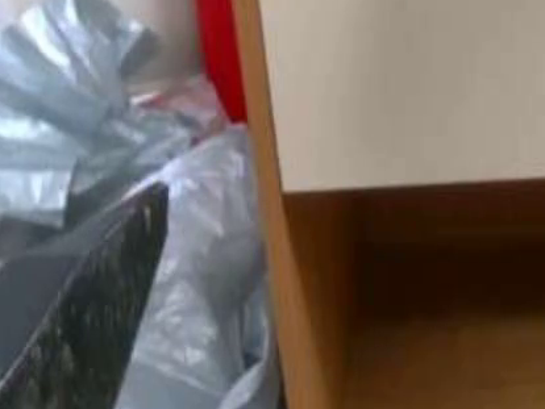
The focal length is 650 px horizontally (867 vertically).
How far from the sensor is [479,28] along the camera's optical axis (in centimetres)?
28.4

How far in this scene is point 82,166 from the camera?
0.70 metres

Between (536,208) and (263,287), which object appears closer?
(263,287)

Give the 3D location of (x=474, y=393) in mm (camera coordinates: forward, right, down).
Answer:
(497, 160, 113)

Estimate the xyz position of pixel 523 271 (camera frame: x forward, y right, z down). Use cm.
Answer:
(59.1, 23.9, 4.8)

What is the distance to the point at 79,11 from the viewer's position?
770 millimetres

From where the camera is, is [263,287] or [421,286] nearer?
[263,287]

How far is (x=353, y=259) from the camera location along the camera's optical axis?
598 mm

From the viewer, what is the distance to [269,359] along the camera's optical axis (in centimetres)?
42.4

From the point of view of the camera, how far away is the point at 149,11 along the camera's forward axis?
92.6cm

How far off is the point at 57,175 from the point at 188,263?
0.29m

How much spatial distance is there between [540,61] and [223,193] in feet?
0.81

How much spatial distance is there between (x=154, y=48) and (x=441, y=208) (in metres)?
0.42

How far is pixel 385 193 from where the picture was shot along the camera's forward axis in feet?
2.12

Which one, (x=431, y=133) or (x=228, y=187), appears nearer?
(x=431, y=133)

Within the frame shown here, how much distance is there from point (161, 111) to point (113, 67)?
0.07m

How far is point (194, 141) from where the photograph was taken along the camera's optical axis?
72.8cm

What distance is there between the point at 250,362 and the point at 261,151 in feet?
0.54

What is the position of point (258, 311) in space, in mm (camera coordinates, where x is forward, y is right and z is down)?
(466, -8, 56)

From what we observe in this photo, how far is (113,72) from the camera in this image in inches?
30.43

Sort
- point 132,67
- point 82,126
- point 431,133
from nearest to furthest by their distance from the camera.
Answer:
point 431,133 → point 82,126 → point 132,67

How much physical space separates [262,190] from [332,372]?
169 mm

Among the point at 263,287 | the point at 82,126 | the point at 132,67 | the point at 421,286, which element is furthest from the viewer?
the point at 132,67
